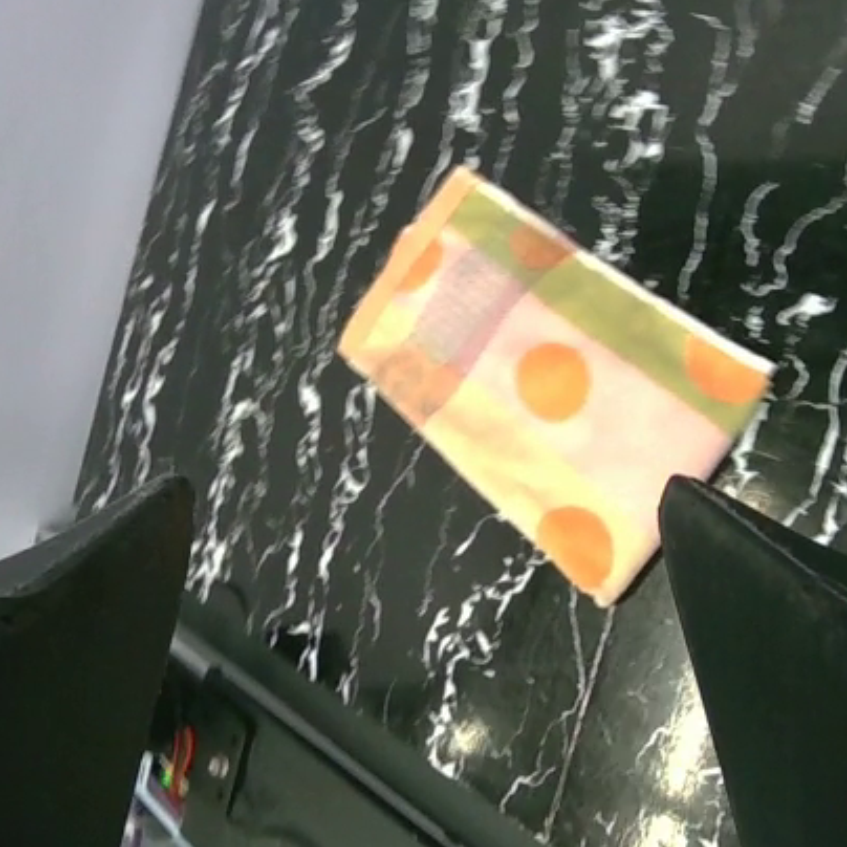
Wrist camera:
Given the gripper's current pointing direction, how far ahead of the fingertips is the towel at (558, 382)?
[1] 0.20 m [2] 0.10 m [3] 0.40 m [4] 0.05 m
[1]

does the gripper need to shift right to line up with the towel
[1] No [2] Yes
[2]

